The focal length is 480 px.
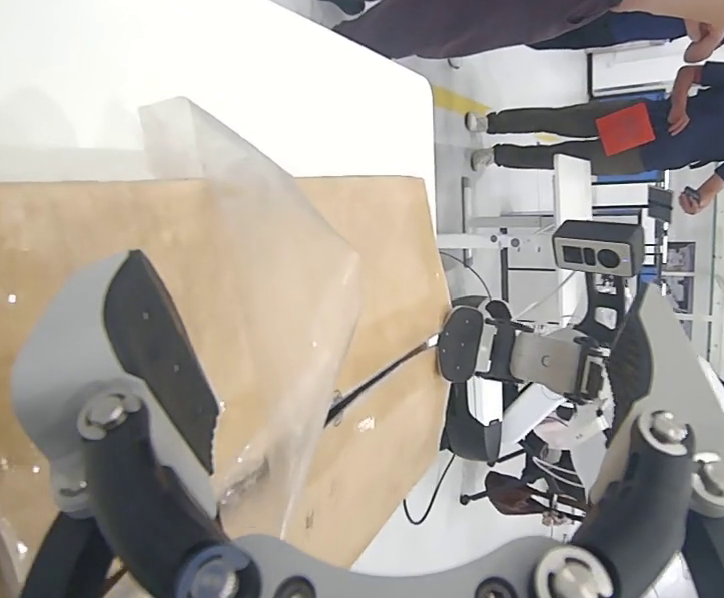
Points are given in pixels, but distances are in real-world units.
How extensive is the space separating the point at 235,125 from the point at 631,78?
522.8cm

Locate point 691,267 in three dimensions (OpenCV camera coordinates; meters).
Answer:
(3.413, -0.311, 4.688)

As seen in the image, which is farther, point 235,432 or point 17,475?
point 235,432

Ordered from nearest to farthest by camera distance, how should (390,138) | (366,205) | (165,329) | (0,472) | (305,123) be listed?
(165,329) → (0,472) → (366,205) → (305,123) → (390,138)

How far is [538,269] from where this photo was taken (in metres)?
3.057

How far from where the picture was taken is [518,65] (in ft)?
10.474

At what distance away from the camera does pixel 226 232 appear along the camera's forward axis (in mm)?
200

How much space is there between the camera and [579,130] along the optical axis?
2.285m

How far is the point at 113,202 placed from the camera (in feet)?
0.528

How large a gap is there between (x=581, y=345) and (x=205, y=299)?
27.6 cm

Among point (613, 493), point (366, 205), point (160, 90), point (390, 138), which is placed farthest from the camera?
point (390, 138)

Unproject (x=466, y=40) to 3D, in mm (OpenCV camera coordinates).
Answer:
(272, -678, 1190)

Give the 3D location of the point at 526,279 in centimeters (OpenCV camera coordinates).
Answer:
(109.5, -12.6, 312.8)

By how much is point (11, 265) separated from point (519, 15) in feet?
4.115

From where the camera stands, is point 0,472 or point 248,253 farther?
point 248,253

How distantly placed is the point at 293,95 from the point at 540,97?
3.815 meters

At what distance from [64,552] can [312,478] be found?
181 millimetres

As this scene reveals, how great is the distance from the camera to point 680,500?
70 millimetres

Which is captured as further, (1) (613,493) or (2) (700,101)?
(2) (700,101)

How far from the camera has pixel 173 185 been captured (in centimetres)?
18.1

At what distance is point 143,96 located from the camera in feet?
1.111

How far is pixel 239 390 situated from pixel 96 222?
85 mm

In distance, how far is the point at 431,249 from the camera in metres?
0.367
